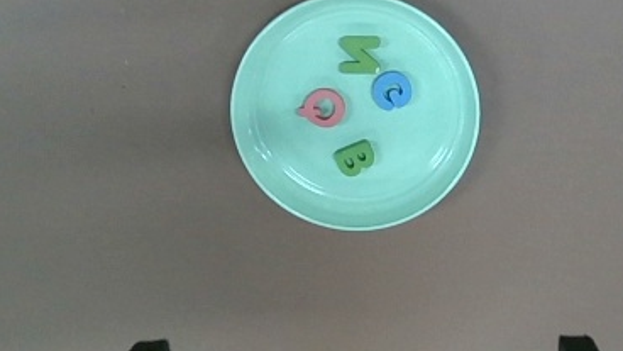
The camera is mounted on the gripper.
Measured against the claw, the pale green plate near column 268, row 156 lies left.
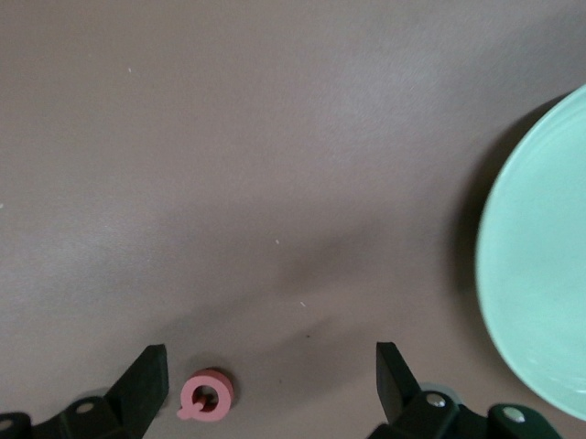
Measured against the claw, the red letter near column 207, row 396 lies left.
